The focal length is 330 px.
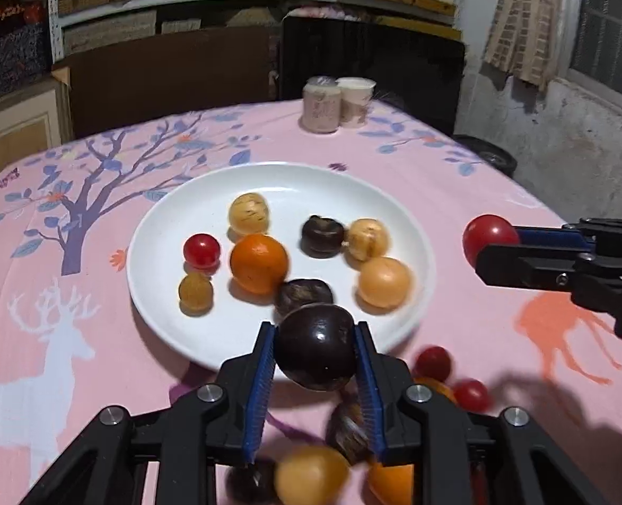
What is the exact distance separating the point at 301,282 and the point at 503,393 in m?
0.180

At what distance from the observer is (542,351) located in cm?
22.9

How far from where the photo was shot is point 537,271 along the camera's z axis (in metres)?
0.103

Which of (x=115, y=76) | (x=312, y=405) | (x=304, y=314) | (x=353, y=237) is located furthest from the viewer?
(x=115, y=76)

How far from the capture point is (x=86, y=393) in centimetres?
17.5

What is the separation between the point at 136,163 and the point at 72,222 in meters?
0.150

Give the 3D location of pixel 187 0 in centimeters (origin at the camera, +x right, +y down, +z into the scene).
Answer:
(-47.1, -96.2, 90.2)

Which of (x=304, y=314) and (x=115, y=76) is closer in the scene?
(x=304, y=314)

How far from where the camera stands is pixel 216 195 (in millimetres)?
332

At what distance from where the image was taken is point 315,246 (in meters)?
0.286

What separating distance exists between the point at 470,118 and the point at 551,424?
70.23 inches

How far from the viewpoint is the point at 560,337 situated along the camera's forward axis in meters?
0.239

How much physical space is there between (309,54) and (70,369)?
4.263ft

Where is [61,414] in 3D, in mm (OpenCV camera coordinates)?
(-174, 113, 157)

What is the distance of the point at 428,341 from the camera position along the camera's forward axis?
240 mm

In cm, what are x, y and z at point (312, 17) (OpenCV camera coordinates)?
(0.3, -91.7, 103.5)

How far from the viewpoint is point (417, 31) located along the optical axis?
1203 mm

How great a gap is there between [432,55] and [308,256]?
1.524 m

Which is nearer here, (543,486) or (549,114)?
(543,486)

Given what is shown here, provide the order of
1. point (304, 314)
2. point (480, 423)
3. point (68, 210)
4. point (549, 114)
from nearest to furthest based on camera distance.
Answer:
1. point (480, 423)
2. point (304, 314)
3. point (68, 210)
4. point (549, 114)

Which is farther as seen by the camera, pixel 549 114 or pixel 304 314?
pixel 549 114

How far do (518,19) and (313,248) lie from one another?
1.569 meters

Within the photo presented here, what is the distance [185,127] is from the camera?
51.9 centimetres
